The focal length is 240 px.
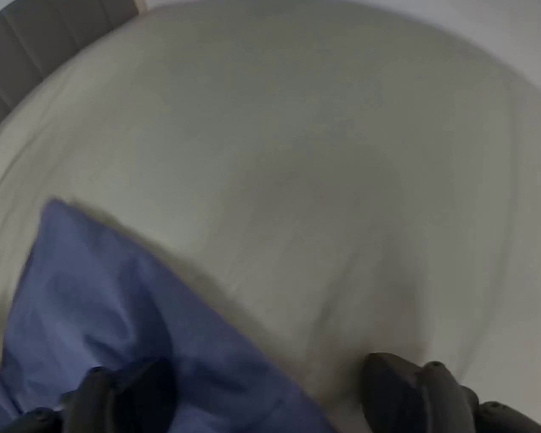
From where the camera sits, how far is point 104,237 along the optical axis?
0.11 metres

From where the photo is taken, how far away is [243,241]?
112 millimetres

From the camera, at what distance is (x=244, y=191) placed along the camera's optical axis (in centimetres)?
12.6

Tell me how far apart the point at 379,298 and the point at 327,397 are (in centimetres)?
4.7

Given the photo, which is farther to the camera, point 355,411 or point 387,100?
point 387,100

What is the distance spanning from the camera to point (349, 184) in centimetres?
12.4

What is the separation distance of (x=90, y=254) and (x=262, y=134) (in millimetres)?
123

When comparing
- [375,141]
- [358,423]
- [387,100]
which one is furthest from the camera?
[387,100]

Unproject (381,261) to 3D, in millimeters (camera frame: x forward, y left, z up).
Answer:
(102, -51, -19)

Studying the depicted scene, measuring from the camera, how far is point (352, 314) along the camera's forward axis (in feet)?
0.30

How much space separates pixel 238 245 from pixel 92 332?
9.3cm

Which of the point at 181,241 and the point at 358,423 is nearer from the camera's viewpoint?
the point at 358,423

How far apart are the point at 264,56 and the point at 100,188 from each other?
0.18m

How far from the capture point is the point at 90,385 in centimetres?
5.3

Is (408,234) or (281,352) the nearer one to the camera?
(281,352)

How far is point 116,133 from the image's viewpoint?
0.17 metres

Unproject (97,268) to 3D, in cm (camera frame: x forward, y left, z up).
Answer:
(10.5, 9.2, -2.4)

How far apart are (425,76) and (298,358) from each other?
26.4 centimetres

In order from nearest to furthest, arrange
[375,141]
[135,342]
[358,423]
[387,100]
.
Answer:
[358,423], [135,342], [375,141], [387,100]

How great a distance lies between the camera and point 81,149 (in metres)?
0.17

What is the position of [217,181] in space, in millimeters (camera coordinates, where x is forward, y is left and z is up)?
(131, 29, 20)

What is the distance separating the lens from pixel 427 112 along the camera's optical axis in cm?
15.5

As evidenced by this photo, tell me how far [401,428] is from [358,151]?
13.8cm
